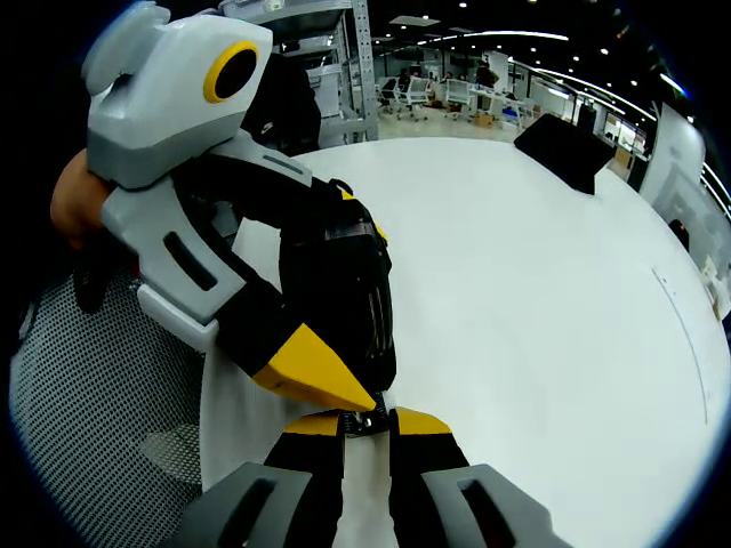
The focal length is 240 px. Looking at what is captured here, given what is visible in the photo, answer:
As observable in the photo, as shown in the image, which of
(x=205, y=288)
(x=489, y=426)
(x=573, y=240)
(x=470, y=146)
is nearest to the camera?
(x=205, y=288)

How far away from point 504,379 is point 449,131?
346.2 centimetres

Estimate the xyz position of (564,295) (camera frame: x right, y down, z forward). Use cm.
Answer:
(16.5, 0.5, 15.4)

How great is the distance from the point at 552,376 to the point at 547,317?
0.151ft

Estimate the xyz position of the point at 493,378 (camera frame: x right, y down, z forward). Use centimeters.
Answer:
(7.7, 5.5, 12.6)

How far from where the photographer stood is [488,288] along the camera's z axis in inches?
6.51

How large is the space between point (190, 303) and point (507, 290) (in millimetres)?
191

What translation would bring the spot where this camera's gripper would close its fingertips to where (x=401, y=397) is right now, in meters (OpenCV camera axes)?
(0.015, 0.000, 0.001)

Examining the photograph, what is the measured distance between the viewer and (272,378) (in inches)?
2.85

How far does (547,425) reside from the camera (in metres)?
0.100

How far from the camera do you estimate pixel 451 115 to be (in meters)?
3.212

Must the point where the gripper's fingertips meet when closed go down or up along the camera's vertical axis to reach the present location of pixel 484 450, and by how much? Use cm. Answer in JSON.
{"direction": "down", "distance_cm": 2.8}

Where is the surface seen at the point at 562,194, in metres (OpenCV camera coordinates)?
(0.285, -0.138, 0.249)

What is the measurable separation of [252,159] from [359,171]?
0.252 meters

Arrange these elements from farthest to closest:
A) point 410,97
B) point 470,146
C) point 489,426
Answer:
1. point 410,97
2. point 470,146
3. point 489,426

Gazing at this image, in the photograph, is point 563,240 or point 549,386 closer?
point 549,386

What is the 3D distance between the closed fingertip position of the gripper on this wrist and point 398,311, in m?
0.061

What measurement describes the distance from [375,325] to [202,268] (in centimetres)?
6.8

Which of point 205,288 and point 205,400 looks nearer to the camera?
point 205,288

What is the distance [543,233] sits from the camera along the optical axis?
0.199 meters

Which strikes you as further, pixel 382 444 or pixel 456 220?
pixel 456 220

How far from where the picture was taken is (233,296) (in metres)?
0.071

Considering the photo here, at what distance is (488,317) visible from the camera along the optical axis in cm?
15.1

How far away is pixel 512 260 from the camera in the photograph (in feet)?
0.590

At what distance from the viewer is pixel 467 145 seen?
0.388 meters

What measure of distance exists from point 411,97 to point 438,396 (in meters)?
4.458

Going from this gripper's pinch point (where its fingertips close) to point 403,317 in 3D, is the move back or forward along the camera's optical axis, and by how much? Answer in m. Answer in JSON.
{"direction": "forward", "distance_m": 0.032}
